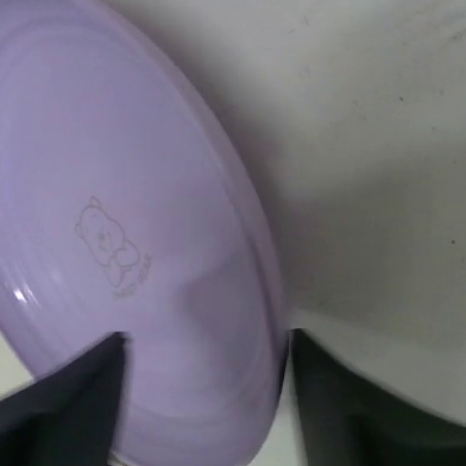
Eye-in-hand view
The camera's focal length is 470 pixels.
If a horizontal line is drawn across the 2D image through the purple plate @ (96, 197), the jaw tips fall below it.
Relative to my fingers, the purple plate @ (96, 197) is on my left.
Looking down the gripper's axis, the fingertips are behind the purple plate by 5.2 cm.
